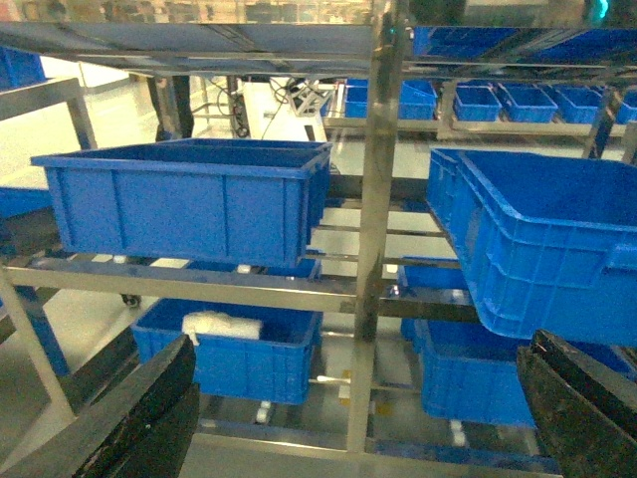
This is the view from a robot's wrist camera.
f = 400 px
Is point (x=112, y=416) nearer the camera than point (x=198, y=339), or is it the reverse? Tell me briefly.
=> I'd say point (x=112, y=416).
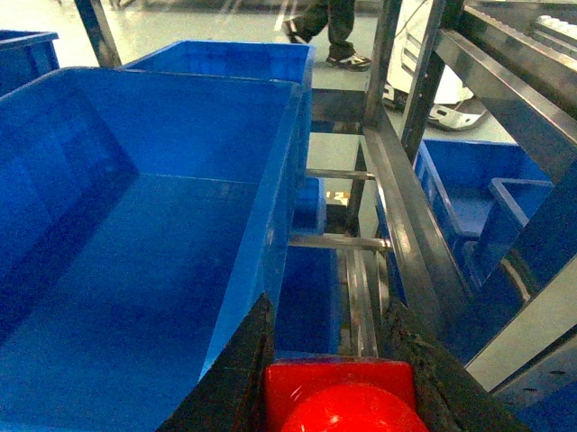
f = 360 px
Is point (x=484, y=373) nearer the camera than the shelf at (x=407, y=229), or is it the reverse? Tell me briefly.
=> I'd say point (x=484, y=373).
